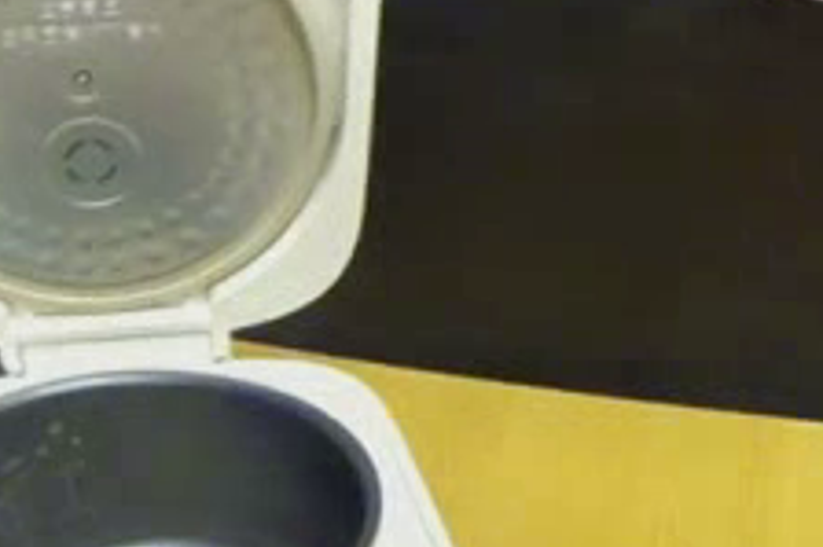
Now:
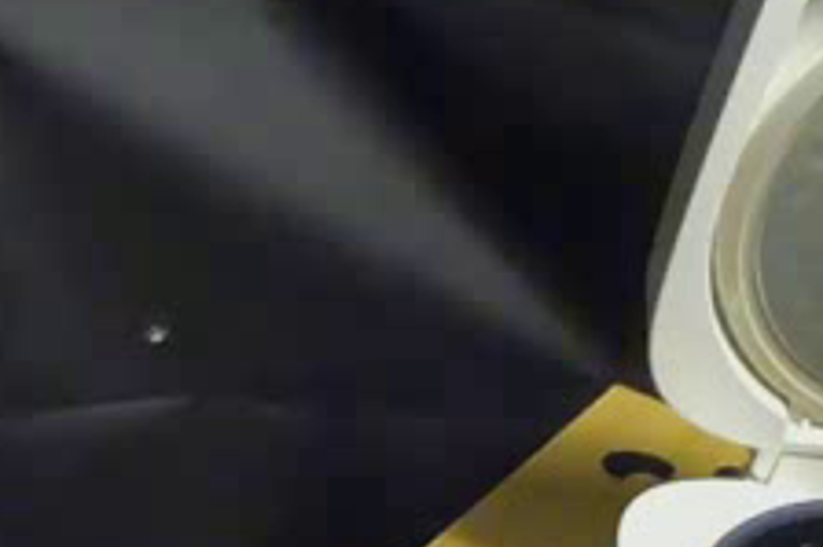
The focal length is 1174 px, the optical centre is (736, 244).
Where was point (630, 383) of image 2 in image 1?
hidden
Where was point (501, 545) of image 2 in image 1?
out of view
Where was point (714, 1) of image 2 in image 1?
out of view
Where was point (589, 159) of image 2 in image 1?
out of view
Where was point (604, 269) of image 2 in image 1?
hidden
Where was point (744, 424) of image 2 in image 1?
out of view
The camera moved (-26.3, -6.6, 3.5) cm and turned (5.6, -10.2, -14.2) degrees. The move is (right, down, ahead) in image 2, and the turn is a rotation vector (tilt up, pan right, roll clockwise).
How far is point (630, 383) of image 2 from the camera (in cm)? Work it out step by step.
Match in image 1: hidden, so can't triangulate
Depth by eye ≈ 82.8 cm
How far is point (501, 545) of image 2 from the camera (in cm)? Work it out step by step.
Match in image 1: out of view, so can't triangulate
Depth by eye ≈ 59.9 cm
